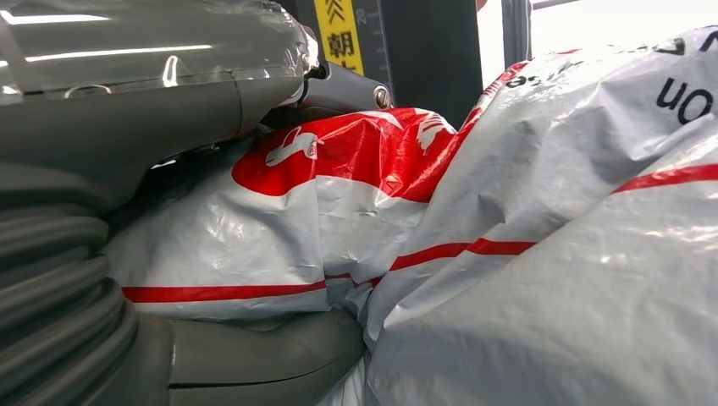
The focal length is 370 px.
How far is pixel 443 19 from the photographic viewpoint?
18.6 centimetres

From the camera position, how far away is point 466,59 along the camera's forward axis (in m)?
0.193

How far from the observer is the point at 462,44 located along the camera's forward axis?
19.0 cm

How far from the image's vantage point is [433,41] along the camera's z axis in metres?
0.191
